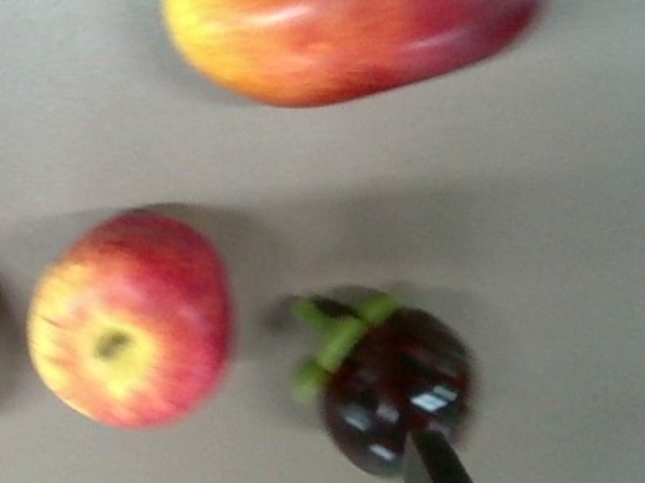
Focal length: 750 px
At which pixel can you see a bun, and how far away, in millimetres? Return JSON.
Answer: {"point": null, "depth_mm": null}
